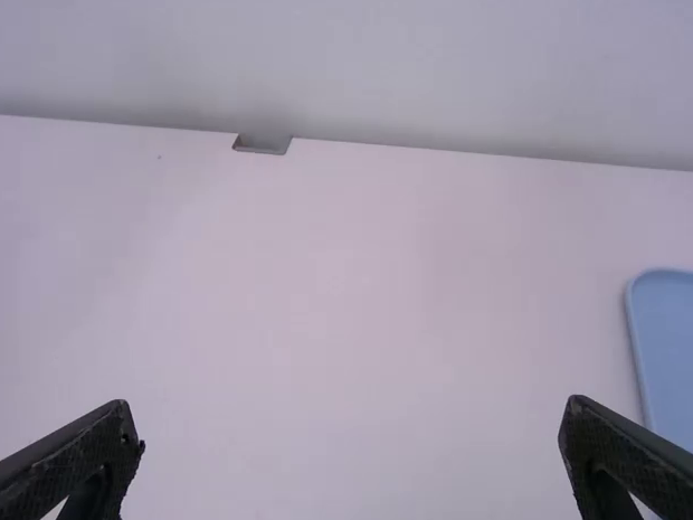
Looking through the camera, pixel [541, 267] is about 0.375 m away.
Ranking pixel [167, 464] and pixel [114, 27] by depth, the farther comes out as pixel [114, 27].
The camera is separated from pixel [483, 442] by 0.293 m.
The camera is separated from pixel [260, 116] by 0.521 m.
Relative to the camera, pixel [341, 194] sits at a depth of 0.443 m.
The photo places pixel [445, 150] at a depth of 0.505 m.
